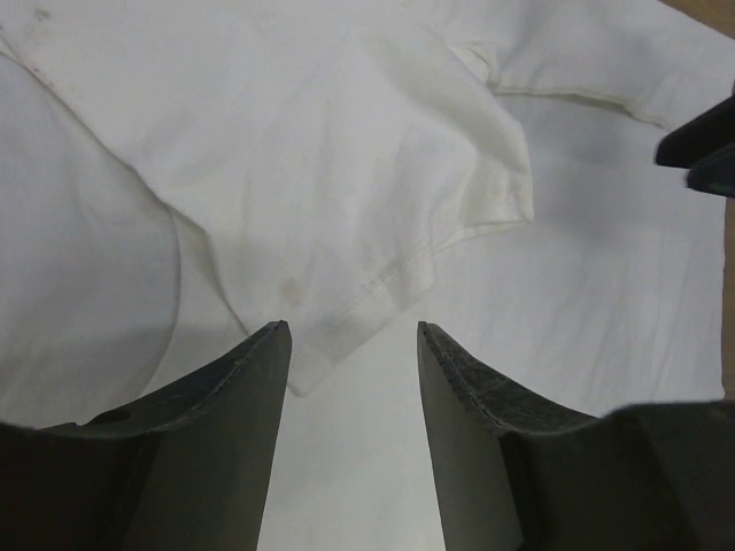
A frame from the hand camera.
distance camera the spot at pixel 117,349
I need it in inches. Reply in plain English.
The estimated depth of the spot at pixel 117,349 from the camera is 6.2in.
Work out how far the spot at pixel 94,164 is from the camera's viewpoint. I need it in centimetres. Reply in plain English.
Seen from the camera, the spot at pixel 94,164 lies at a depth of 15.2cm.
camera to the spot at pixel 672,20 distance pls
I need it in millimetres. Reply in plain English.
The spot at pixel 672,20 sits 391mm from the camera.
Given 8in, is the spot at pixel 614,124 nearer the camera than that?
No.
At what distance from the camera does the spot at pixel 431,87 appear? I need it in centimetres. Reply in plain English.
Looking through the camera, the spot at pixel 431,87 is about 23.0cm away.
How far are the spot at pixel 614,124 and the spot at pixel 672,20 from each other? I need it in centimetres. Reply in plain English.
The direct distance between the spot at pixel 614,124 and the spot at pixel 672,20 works out to 13.7cm.
